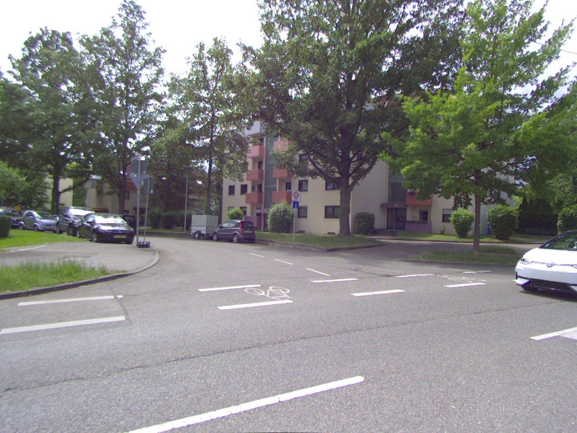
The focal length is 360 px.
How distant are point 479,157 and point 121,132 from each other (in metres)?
28.6

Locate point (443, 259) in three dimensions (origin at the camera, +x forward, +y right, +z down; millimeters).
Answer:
(14414, 6240, 1666)

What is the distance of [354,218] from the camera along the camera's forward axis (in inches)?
1339

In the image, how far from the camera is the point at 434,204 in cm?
3412

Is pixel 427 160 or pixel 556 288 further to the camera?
pixel 427 160

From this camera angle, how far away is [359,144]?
22.4 metres

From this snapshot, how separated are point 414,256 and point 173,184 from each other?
36.3 metres

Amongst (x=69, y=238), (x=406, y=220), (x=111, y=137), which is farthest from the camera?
(x=111, y=137)

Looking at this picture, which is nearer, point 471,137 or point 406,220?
point 471,137

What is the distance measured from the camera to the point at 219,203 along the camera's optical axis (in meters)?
53.4

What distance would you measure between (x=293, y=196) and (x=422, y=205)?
19.3 meters

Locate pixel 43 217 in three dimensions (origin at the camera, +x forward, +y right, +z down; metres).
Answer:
(24.97, -17.36, 0.05)

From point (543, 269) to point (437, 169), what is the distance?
658 centimetres

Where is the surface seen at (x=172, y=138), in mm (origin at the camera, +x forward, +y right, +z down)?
(26892, -8822, -5708)

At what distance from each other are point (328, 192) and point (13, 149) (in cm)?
3604

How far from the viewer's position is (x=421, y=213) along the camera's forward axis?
3791 cm

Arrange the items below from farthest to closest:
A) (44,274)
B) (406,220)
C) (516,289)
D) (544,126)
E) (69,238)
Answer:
(406,220), (69,238), (544,126), (516,289), (44,274)

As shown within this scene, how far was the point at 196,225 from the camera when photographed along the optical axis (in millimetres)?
27495

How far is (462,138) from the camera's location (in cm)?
1402

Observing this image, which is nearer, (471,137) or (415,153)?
(471,137)

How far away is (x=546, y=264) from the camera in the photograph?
856 cm

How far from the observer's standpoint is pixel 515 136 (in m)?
12.9

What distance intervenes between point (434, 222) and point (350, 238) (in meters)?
14.7
